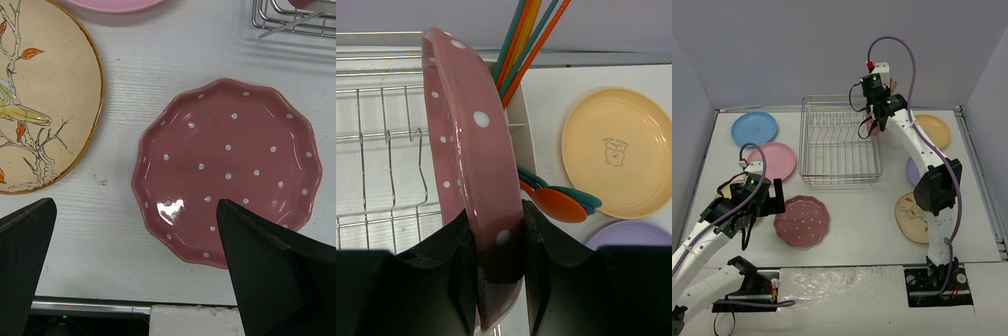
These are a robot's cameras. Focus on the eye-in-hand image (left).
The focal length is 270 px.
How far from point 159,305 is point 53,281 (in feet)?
0.414

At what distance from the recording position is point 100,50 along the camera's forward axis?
276 mm

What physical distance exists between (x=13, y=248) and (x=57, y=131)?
19.3cm

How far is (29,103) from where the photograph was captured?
265 millimetres

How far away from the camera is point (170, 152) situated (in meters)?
0.288

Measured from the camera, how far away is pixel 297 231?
29.9 centimetres

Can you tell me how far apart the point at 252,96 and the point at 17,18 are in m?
0.243

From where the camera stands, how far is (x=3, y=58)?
25.7 centimetres

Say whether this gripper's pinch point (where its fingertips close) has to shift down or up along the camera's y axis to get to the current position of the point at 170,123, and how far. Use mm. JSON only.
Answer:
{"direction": "up", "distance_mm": 66}

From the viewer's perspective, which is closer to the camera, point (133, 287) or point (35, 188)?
point (35, 188)

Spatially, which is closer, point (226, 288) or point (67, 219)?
point (67, 219)

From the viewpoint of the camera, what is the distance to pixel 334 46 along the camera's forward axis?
0.997 feet

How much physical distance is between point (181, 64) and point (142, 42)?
0.046 m

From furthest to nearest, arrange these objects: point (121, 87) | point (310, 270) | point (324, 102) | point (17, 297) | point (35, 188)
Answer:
point (324, 102) > point (121, 87) > point (35, 188) > point (17, 297) > point (310, 270)

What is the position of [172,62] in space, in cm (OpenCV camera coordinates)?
(0.4, -10.9, 28.6)

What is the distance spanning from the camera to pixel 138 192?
0.278 m

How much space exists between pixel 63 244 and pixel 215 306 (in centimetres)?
19.3

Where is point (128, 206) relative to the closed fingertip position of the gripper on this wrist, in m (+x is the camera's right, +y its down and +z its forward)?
(-0.026, 0.023, 0.150)

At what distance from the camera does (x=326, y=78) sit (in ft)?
1.007

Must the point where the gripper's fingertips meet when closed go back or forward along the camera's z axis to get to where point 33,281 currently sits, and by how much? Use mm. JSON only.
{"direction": "back", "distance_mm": 32}

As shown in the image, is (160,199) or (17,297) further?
(160,199)

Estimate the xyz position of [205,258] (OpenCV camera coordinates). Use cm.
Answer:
(4.0, 9.7, 29.4)

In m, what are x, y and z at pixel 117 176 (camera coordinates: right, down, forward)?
(-0.054, 0.010, 0.293)

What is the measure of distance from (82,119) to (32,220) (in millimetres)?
171

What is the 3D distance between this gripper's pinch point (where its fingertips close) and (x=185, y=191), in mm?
151

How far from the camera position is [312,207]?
29.9 centimetres

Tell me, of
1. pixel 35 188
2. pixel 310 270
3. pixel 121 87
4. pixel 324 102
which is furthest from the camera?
pixel 324 102
